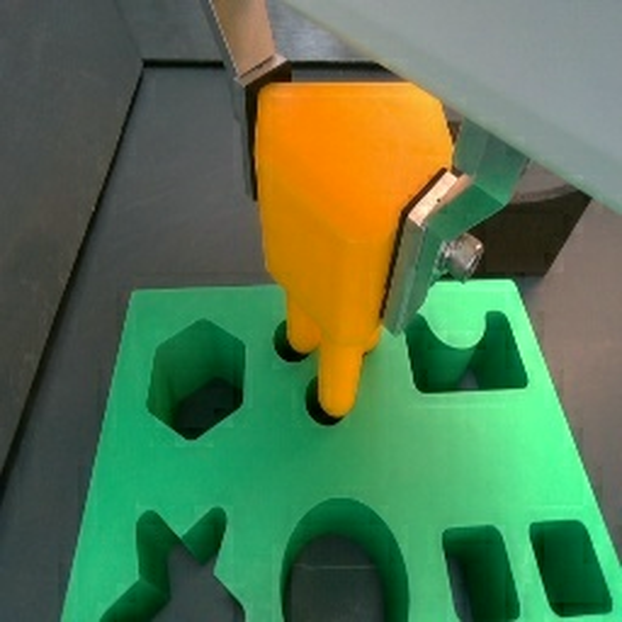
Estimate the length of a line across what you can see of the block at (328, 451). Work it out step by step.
True span ~ 22.9 cm
Edges: (98, 451), (577, 451)
Apparent span = 577 - 98 = 479 px
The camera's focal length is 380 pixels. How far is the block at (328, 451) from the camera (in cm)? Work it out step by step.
Distance = focal length * true span / apparent span = 380 * 22.9 / 479 = 18.2 cm
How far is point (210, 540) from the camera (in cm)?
18.2
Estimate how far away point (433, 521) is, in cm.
16.7
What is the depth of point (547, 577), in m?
0.190
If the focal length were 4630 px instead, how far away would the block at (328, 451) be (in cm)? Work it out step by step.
Distance = focal length * true span / apparent span = 4630 * 22.9 / 479 = 221.4 cm
